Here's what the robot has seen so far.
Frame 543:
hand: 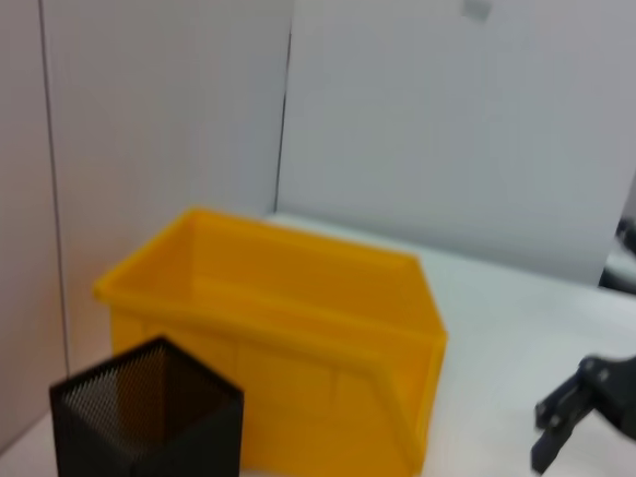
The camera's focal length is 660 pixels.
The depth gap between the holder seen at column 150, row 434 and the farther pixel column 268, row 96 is 35 cm.
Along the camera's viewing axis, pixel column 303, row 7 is 73 cm out.
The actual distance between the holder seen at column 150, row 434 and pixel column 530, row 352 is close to 34 cm.
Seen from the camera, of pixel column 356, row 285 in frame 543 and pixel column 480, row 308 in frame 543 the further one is pixel column 480, row 308 in frame 543.
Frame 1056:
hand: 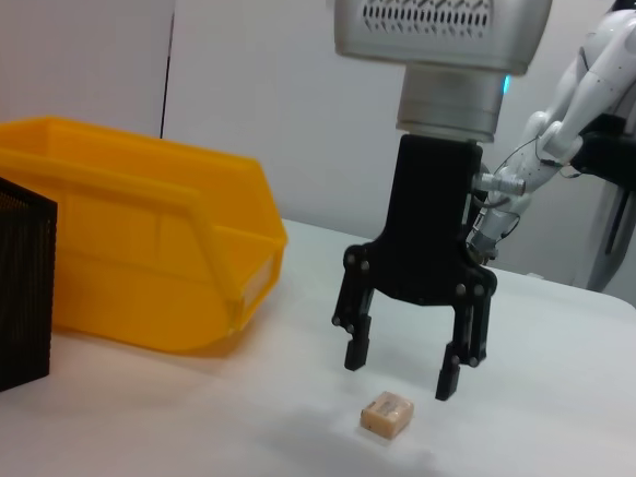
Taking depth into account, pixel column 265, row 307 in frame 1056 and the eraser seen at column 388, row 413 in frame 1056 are 19 cm apart.
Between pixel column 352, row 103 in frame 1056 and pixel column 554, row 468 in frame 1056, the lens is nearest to pixel column 554, row 468 in frame 1056.
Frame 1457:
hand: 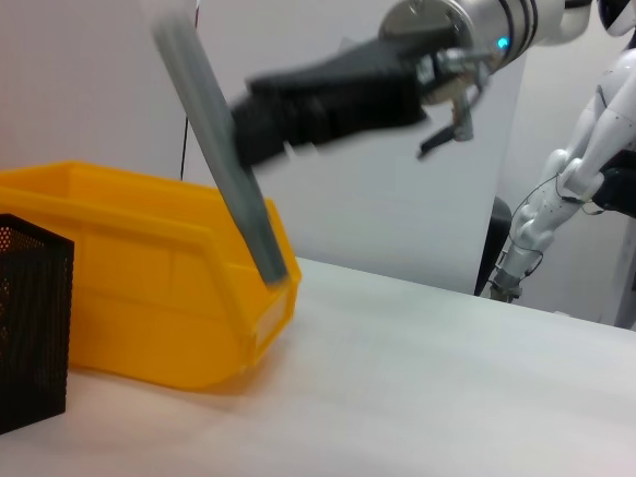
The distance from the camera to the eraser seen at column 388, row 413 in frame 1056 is 40 cm.
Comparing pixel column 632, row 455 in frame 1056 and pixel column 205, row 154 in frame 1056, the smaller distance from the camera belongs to pixel column 632, row 455 in frame 1056.
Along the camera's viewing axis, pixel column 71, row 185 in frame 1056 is 42 cm out.
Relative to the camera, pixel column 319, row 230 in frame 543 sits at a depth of 81 cm.
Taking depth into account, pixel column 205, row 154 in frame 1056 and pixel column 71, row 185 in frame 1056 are 13 cm apart.
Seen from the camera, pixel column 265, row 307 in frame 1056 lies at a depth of 56 cm.
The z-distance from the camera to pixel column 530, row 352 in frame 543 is 58 cm.
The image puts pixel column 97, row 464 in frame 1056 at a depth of 34 cm.
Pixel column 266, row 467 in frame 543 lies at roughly 44 cm from the camera.
